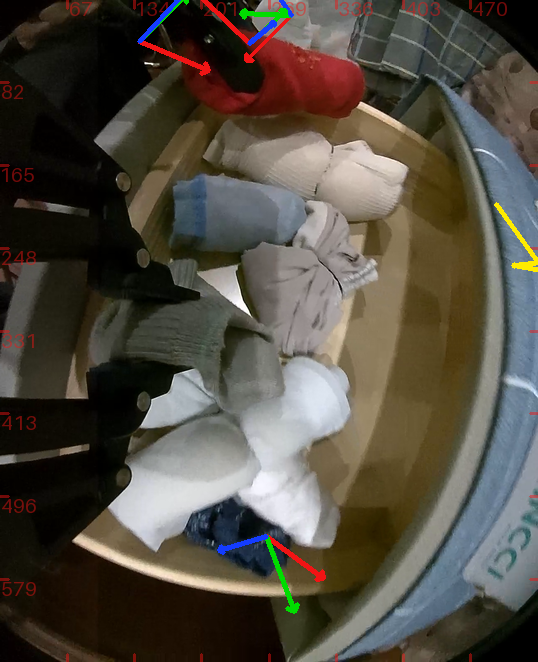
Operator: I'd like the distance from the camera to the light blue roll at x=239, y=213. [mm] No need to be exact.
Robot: 144mm
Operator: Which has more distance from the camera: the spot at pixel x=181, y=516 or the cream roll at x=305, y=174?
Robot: The cream roll at x=305, y=174
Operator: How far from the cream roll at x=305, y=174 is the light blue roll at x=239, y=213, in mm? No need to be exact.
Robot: 63mm
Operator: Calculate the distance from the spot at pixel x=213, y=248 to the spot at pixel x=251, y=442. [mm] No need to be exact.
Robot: 122mm
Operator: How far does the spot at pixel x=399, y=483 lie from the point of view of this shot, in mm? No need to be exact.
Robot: 197mm
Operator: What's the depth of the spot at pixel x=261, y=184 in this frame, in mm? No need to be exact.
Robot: 155mm
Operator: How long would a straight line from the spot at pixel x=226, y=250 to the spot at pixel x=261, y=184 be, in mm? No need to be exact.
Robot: 53mm
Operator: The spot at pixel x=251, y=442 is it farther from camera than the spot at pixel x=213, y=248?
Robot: No
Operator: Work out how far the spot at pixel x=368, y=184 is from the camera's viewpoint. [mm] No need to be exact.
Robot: 157mm
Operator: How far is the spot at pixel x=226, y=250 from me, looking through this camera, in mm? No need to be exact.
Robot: 171mm
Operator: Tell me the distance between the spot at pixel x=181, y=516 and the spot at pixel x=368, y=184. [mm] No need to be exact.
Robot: 256mm
